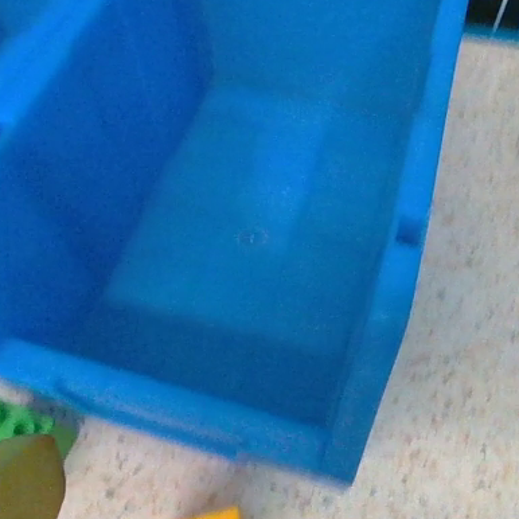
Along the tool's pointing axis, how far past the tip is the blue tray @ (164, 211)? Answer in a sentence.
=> The forward offset of the blue tray @ (164, 211) from the gripper's fingertips along the tool axis is 0.205 m.
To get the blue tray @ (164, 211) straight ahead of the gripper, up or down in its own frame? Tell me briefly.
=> Shift down.
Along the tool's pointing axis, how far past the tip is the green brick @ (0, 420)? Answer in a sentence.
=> The forward offset of the green brick @ (0, 420) from the gripper's fingertips along the tool axis is 0.091 m.
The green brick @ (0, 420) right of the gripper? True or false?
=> false
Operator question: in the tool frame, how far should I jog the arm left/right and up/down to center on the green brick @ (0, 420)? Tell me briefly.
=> You'd move 0.119 m to the left and 0.076 m down.
